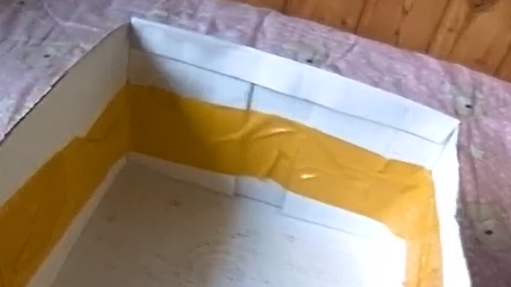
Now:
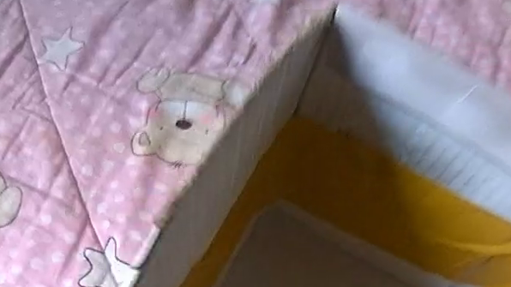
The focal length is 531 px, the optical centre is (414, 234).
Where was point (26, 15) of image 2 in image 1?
out of view
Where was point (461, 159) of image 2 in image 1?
[201, 78]
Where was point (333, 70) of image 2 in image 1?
[136, 49]
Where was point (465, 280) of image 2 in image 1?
[240, 172]
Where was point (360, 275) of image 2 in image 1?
[183, 188]
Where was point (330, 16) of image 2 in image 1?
[129, 23]
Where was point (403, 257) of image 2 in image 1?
[203, 167]
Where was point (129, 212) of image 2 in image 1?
hidden
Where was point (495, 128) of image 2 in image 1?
[207, 53]
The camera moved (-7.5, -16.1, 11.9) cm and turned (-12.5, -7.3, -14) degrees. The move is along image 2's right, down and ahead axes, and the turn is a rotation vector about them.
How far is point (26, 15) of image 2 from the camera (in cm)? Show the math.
In image 1: out of view, so can't triangulate
Depth by eye ≈ 21.4 cm
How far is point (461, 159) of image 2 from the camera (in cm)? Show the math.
In image 1: (201, 78)
Lens distortion: too large to triangulate
Depth by eye ≈ 16.3 cm
